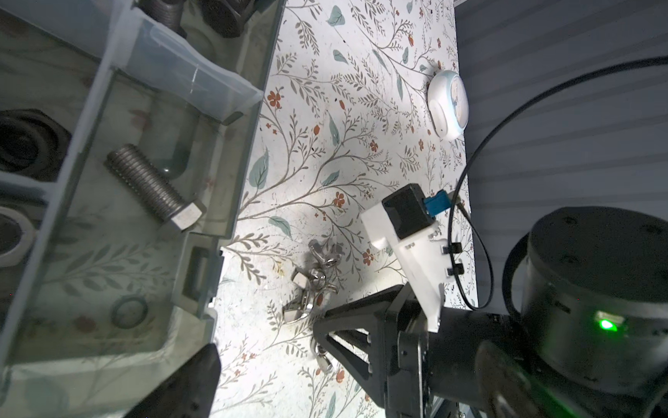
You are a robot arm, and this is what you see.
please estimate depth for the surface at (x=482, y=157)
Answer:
Around 0.568 meters.
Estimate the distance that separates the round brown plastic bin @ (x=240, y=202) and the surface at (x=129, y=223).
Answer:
Can't see any round brown plastic bin.
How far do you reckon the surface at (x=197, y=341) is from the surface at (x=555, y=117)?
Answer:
Around 0.637 meters.
